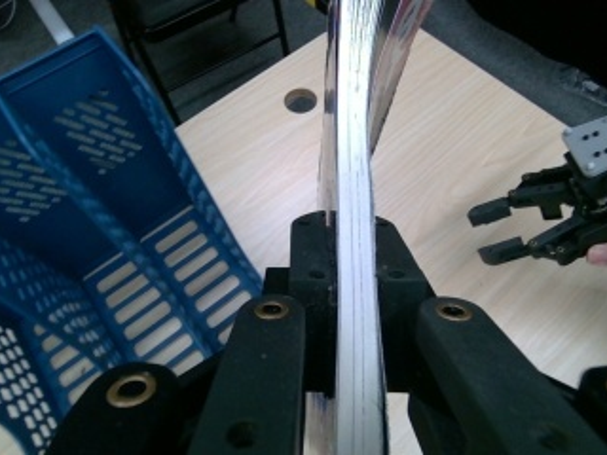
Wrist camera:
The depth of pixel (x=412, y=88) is 62.7 cm.
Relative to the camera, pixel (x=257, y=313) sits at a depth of 7.4 cm.
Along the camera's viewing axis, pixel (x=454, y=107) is 60.8 cm out.
